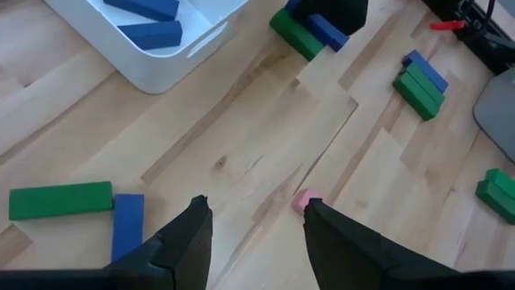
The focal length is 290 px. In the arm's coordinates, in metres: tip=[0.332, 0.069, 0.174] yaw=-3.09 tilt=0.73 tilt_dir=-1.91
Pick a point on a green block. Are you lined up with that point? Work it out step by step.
Green block: pixel (75, 198)
Spot straight below the gripper: (183, 237)
Offset right in the image ≈ -0.094 m
Offset up in the image ≈ 0.028 m
Image right, in the arm's axes = (cos(yaw), sin(yaw)) = (cos(-3.09), sin(-3.09)) = (-0.999, -0.052)
Image up, in the arm's axes = (-sin(yaw), cos(yaw)) = (0.052, -0.999)
Move = offset right * image right + offset up * image up = -0.094 * (-0.999, -0.052) + 0.028 * (0.052, -0.999) = (0.095, -0.023) m
Goal = tip + move = (0.332, 0.069) + (0.095, -0.023) = (0.427, 0.046) m
Length of the move = sqrt(0.095^2 + (-0.023)^2) = 0.098 m
Lined up (within 0.02 m)? 0.098 >= 0.02, so no
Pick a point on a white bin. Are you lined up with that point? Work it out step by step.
White bin: pixel (154, 68)
Spot straight below the gripper: (183, 237)
Offset right in the image ≈ -0.042 m
Offset up in the image ≈ 0.133 m
Image right, in the arm's axes = (cos(yaw), sin(yaw)) = (cos(-3.09), sin(-3.09)) = (-0.999, -0.052)
Image up, in the arm's axes = (-sin(yaw), cos(yaw)) = (0.052, -0.999)
Move = offset right * image right + offset up * image up = -0.042 * (-0.999, -0.052) + 0.133 * (0.052, -0.999) = (0.049, -0.131) m
Goal = tip + move = (0.332, 0.069) + (0.049, -0.131) = (0.381, -0.062) m
Length of the move = sqrt(0.049^2 + (-0.131)^2) = 0.140 m
Lined up (within 0.02 m)? 0.140 >= 0.02, so no
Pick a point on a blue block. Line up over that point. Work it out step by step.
Blue block: pixel (152, 36)
Spot straight below the gripper: (183, 237)
Offset right in the image ≈ -0.047 m
Offset up in the image ≈ 0.196 m
Image right, in the arm's axes = (cos(yaw), sin(yaw)) = (cos(-3.09), sin(-3.09)) = (-0.999, -0.052)
Image up, in the arm's axes = (-sin(yaw), cos(yaw)) = (0.052, -0.999)
Move = offset right * image right + offset up * image up = -0.047 * (-0.999, -0.052) + 0.196 * (0.052, -0.999) = (0.057, -0.193) m
Goal = tip + move = (0.332, 0.069) + (0.057, -0.193) = (0.389, -0.124) m
Length of the move = sqrt(0.057^2 + (-0.193)^2) = 0.201 m
Already lined up (within 0.02 m)? 0.201 >= 0.02, so no
